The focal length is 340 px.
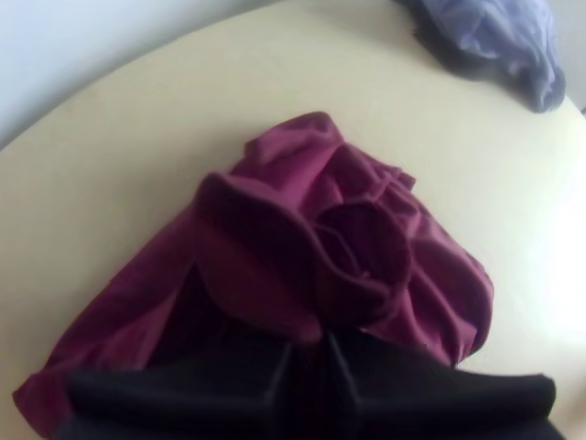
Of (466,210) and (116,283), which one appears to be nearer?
(116,283)

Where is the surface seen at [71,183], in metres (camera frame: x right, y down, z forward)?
(-0.198, -0.035, 0.254)

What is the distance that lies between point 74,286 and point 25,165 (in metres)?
0.146

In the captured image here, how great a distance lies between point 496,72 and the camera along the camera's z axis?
1.140ft

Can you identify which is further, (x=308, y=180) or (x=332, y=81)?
(x=332, y=81)

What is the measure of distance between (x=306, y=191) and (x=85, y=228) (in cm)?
18.3

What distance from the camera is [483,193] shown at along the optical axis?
0.295m

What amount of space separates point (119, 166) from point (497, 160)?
0.376 meters

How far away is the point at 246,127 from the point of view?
291mm

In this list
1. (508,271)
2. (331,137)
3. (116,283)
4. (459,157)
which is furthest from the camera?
(459,157)

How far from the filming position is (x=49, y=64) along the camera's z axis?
32.1cm

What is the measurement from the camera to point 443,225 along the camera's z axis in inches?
10.86

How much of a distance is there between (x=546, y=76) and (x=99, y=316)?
1.797ft

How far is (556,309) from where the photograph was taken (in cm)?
25.7

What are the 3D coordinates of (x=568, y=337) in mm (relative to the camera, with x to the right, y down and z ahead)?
(287, 119, 247)

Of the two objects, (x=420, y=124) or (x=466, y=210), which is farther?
(x=420, y=124)

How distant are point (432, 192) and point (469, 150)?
0.262 feet

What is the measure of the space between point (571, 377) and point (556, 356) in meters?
0.040

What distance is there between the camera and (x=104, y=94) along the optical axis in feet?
0.963

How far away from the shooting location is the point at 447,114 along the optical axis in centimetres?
32.8

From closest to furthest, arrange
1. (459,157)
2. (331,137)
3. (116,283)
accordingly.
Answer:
(116,283), (331,137), (459,157)

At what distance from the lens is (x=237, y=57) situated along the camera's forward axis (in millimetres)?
325

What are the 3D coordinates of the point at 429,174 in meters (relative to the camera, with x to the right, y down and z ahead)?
(0.126, -0.043, 0.294)
